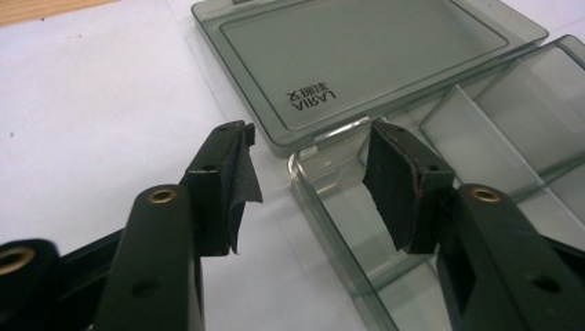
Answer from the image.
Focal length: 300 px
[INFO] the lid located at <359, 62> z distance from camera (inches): 8.3
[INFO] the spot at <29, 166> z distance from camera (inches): 6.3
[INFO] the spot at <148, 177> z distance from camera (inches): 6.5
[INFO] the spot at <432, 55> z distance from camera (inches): 8.7
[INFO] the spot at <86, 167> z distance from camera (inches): 6.4
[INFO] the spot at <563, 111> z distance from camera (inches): 6.3
